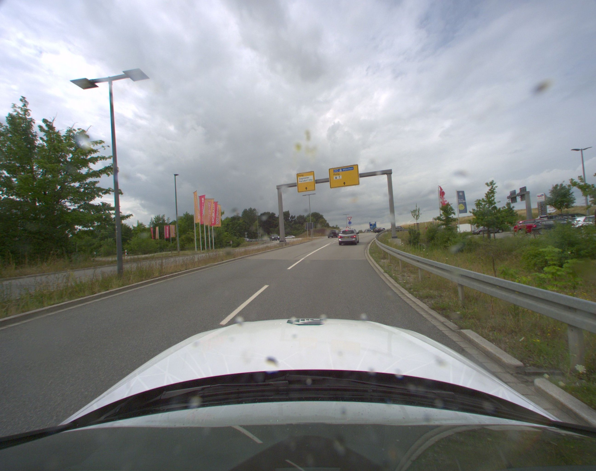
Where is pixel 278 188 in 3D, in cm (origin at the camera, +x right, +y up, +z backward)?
(-268, 502, -2474)

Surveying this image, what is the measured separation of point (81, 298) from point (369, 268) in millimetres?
9052

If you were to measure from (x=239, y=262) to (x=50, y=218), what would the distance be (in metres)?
11.9

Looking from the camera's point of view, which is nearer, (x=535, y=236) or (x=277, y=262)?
(x=277, y=262)

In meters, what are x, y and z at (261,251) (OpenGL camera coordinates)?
(-3.17, -1.31, -17.51)

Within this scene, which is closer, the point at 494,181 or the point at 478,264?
the point at 478,264

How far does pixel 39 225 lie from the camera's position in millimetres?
12666

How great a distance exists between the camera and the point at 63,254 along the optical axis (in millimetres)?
13875

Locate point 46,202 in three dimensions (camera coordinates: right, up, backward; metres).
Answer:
(-16.47, 2.05, -14.38)

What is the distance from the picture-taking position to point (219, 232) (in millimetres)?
43250

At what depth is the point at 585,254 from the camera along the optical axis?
413 inches

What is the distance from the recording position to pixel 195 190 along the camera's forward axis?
28.6m

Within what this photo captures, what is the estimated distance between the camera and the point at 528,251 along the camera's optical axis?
1237 cm

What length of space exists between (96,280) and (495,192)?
25.4 m

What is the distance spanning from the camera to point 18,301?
500 cm

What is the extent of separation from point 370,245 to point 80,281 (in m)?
17.5

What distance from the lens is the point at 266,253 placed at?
16659 mm

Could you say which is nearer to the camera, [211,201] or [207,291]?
[207,291]

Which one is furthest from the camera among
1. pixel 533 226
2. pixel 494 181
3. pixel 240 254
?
pixel 533 226

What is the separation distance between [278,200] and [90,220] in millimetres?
15423

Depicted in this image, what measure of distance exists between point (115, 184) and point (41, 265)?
24.7 ft

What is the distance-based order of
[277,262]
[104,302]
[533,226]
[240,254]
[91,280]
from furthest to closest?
[533,226]
[240,254]
[277,262]
[91,280]
[104,302]

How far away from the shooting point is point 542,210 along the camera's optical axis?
4202cm
